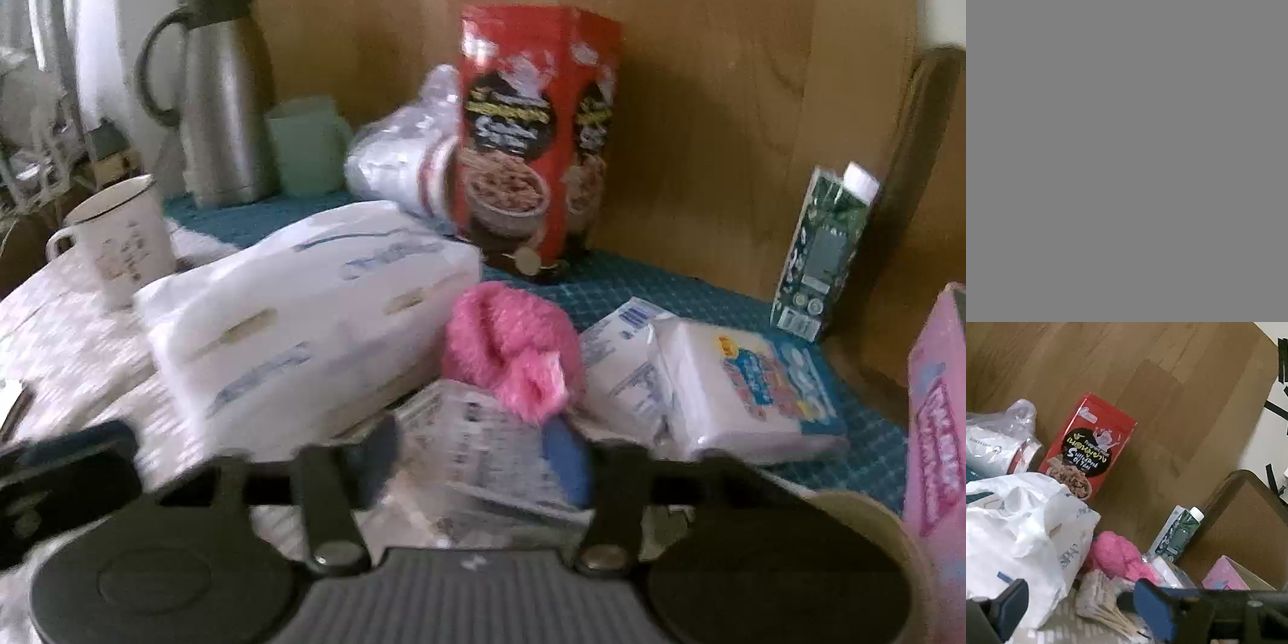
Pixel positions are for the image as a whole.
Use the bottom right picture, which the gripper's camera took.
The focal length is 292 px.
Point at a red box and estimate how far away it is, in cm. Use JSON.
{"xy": [1089, 447], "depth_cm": 37.1}
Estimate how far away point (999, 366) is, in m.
0.418
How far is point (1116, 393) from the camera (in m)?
0.452
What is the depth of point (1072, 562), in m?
0.210
